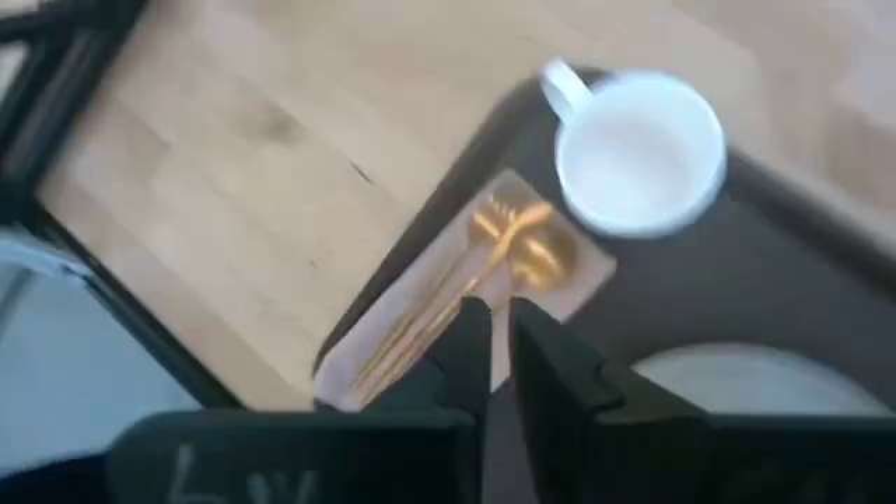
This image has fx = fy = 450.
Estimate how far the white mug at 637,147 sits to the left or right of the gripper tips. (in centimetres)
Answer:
right by 9.5
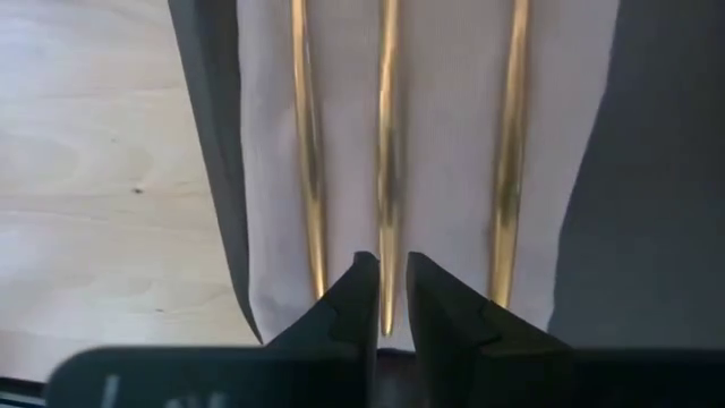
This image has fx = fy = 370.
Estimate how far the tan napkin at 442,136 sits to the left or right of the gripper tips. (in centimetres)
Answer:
right by 1.7
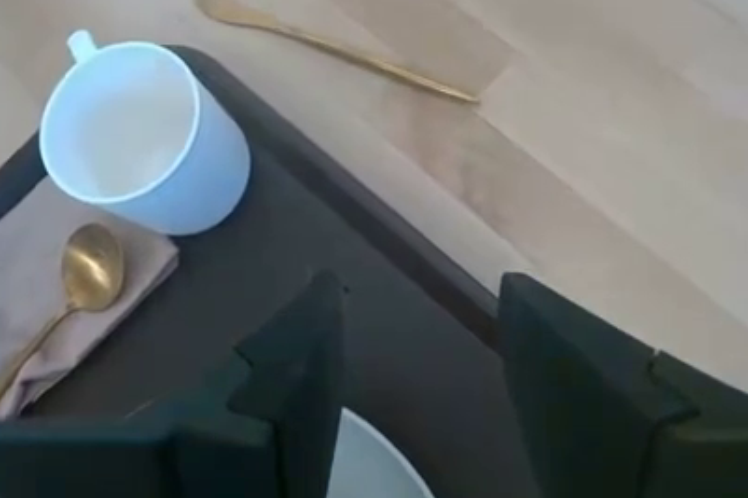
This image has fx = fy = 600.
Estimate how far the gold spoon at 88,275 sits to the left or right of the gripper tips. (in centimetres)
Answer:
left by 17.4
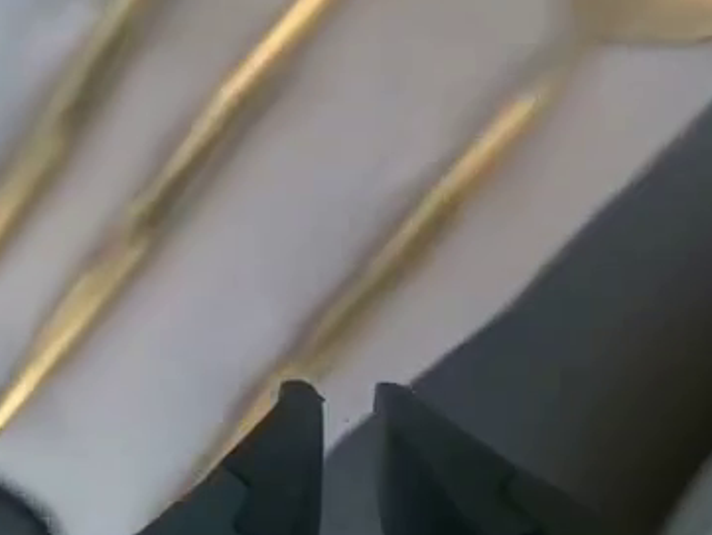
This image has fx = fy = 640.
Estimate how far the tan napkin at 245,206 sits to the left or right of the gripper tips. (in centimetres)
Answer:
left by 1.9
